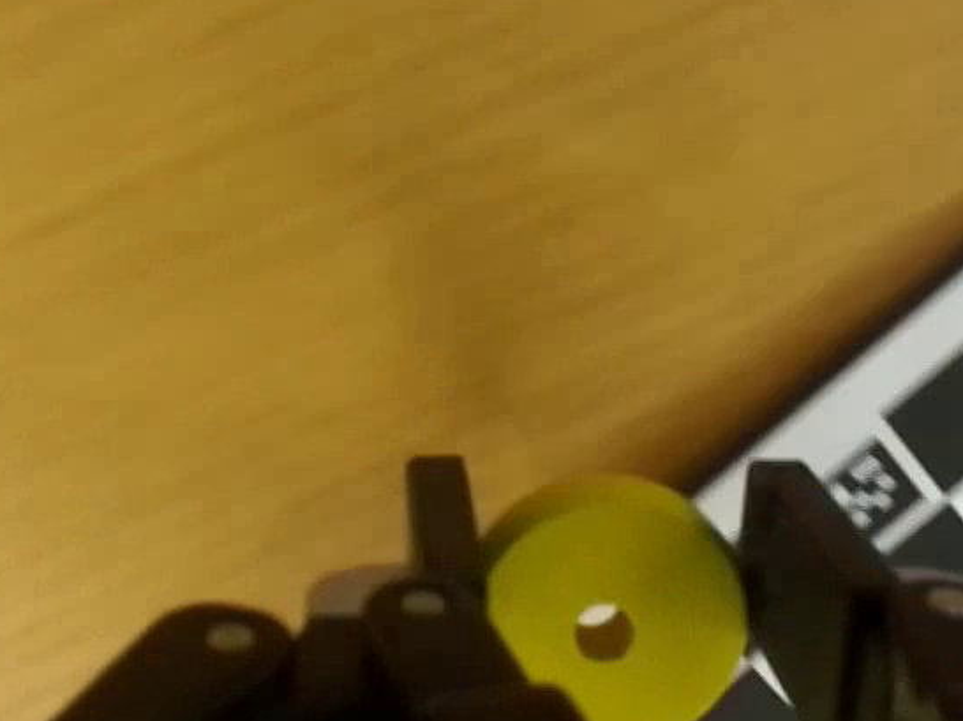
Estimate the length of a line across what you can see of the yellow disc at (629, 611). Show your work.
True size ≈ 3.7 cm
Opposite edges: (523, 497), (715, 704)
Size in the image = sqrt((715 - 523)^2 + (704 - 497)^2) = 282 px
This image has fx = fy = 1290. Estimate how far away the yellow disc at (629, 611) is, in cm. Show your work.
Depth = focal length * true size / size in the image = 1290 * 3.7 / 282 = 16.9 cm
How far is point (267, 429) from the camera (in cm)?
19.5
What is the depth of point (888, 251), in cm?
19.5
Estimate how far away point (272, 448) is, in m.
0.20
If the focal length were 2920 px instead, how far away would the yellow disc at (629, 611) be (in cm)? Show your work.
Depth = focal length * true size / size in the image = 2920 * 3.7 / 282 = 38.3 cm
